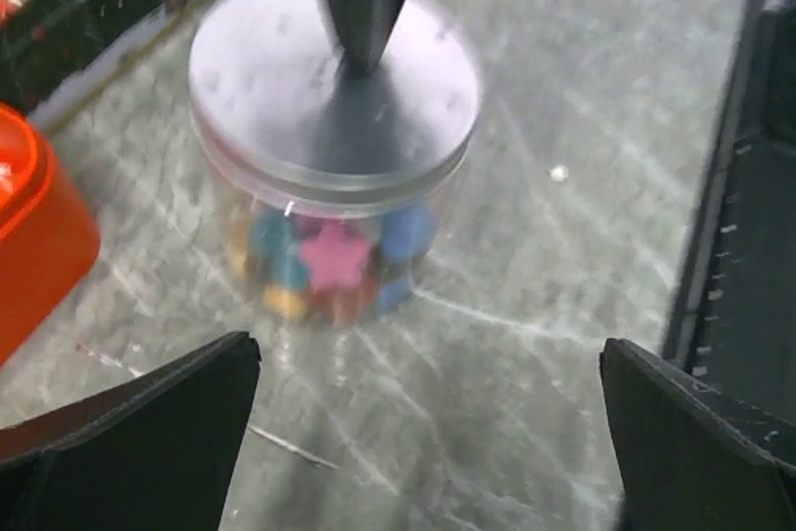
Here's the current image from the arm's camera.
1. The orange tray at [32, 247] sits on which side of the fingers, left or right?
Left
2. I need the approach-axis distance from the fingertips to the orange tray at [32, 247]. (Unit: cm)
~5.3 cm
